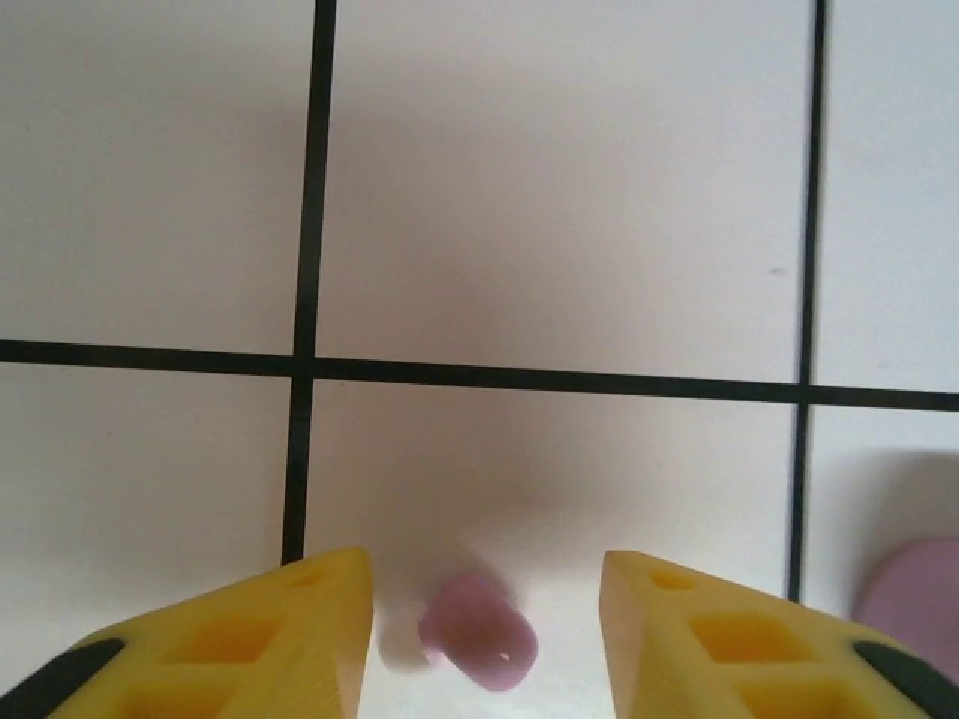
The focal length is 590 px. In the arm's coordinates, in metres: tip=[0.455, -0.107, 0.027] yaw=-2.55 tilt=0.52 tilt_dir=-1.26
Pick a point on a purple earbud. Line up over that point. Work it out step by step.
Purple earbud: pixel (480, 646)
Where the gripper would land: (469, 546)
Gap right in the image ~ 0.001 m
Gap up in the image ~ -0.016 m
Image right, in the arm's axes = (cos(yaw), sin(yaw)) = (cos(-2.55), sin(-2.55)) = (-0.830, -0.558)
Image up, in the arm's axes = (-sin(yaw), cos(yaw)) = (0.558, -0.830)
Move = gap right * image right + gap up * image up = 0.001 * (-0.830, -0.558) + (-0.016) * (0.558, -0.830) = (-0.010, 0.013) m
Target = tip + move = (0.455, -0.107) + (-0.010, 0.013) = (0.445, -0.094) m
Distance to move = sqrt((-0.010)**2 + 0.013**2) = 0.016 m
Already lined up (within 0.02 m)? 0.016 < 0.02, so yes
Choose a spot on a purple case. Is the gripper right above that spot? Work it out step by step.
Purple case: pixel (917, 601)
Where the gripper would land: (469, 546)
Gap right in the image ~ 0.093 m
Gap up in the image ~ -0.014 m
Image right, in the arm's axes = (cos(yaw), sin(yaw)) = (cos(-2.55), sin(-2.55)) = (-0.830, -0.558)
Image up, in the arm's axes = (-sin(yaw), cos(yaw)) = (0.558, -0.830)
Move = gap right * image right + gap up * image up = 0.093 * (-0.830, -0.558) + (-0.014) * (0.558, -0.830) = (-0.085, -0.040) m
Target = tip + move = (0.455, -0.107) + (-0.085, -0.040) = (0.370, -0.147) m
Distance to move = sqrt((-0.085)**2 + (-0.040)**2) = 0.094 m
Lined up (within 0.02 m)? 0.094 >= 0.02, so no
